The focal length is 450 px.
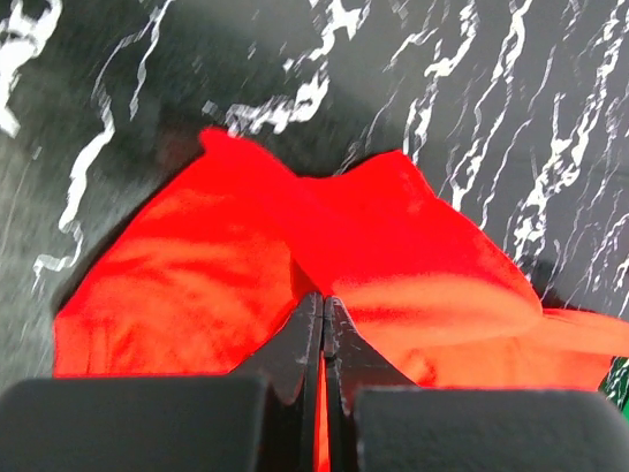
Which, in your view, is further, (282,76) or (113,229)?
(282,76)

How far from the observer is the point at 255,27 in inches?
9.45

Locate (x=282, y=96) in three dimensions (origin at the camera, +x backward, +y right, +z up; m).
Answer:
(-0.257, -0.018, 0.079)

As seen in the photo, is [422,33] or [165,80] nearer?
[165,80]

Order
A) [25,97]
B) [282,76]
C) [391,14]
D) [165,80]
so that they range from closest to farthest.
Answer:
1. [25,97]
2. [165,80]
3. [282,76]
4. [391,14]

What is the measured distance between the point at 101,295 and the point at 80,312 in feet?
0.043

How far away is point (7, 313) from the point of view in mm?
217

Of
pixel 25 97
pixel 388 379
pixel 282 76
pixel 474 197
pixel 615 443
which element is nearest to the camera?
pixel 615 443

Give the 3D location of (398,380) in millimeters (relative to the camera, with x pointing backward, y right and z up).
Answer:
(-83, 16, -27)

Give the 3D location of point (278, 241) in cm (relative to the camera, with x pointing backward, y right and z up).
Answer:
(-26.1, -2.1, -0.3)

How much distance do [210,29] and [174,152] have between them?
0.211ft

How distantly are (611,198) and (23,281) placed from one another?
1.697 feet

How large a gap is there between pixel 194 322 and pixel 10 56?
0.490 feet

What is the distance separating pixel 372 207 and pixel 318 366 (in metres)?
0.193

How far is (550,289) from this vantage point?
0.446 metres

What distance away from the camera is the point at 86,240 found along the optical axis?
22.6 cm

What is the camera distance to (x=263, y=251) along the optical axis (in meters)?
0.259

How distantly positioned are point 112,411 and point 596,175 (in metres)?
0.505

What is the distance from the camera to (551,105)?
37.4 cm

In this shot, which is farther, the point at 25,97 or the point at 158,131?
the point at 158,131

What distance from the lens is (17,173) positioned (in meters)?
0.205

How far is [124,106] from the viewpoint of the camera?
22.0 centimetres

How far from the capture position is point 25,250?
0.214m
